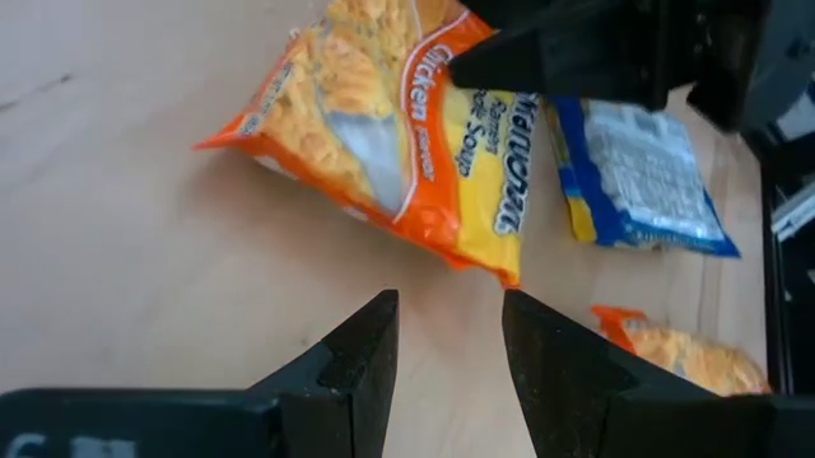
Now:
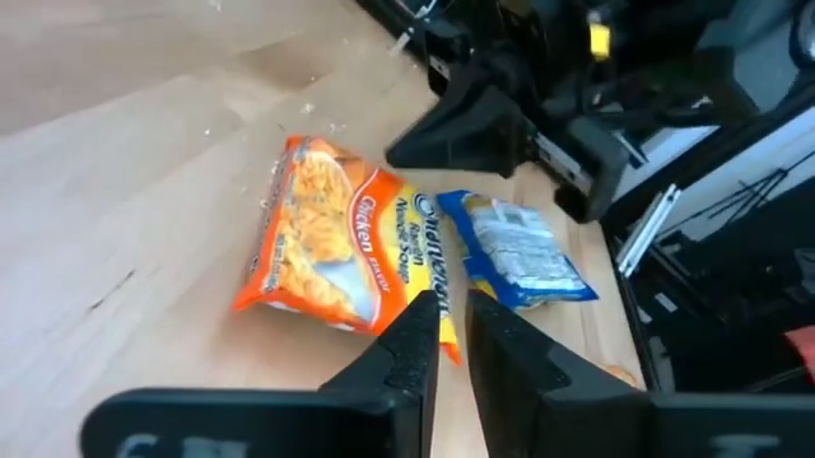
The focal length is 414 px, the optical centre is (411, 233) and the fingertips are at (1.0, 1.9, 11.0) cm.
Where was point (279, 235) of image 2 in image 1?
[287, 64]
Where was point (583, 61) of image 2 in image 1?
out of view
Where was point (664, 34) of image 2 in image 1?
out of view
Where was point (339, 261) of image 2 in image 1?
[368, 119]
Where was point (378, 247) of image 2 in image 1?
[436, 118]
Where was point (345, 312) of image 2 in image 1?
[359, 191]
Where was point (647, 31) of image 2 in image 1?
out of view
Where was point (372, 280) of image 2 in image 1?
[411, 158]
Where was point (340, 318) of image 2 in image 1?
[350, 199]
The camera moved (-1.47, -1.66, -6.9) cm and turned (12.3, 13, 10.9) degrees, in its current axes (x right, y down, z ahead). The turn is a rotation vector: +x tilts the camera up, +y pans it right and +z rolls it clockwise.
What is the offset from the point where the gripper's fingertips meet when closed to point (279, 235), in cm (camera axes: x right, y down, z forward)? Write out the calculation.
Same point in image 1: (287, 64)
Lens distortion: small
Without the rotation = (287, 64) rotated by (-12.3, -13, -10.9) degrees = (162, 185)
Disparity in x = 162 - 279 = -117 px
Pixels from centre = 162 - 411 = -249 px
Depth = (focal length * move right - pixels from centre * move ahead) / disparity = (414 * (-1.47) - (-249) * (-6.9)) / (-117) = (-608.58 - 1718.1) / (-117) = -2326.68 / (-117) = 19.9 cm
Right of the camera = (x - centre x) * depth / focal length = (279 - 411) * 19.9 / 414 = -6.3 cm
Down from the camera = (y - centre y) * depth / focal length = (235 - 233) * 19.9 / 414 = 0.1 cm
Offset = (right, down, depth) - fingertips = (-6.3, 0.1, 19.9) - (1.0, 1.9, 11.0) = (-7.3, -1.8, 8.9) cm
Is that point where the fingertips would close? no
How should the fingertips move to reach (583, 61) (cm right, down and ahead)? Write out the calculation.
Same point in image 1: out of view, so can't triangulate
Estimated depth ≈ 23.8 cm
Right of the camera ≈ 10.0 cm
Down from the camera ≈ -10.0 cm
Offset = (right, down, depth) - fingertips = (10.0, -10.0, 23.8) - (1.0, 1.9, 11.0) = (9.0, -11.9, 12.8) cm
Is that point where the fingertips would close? no
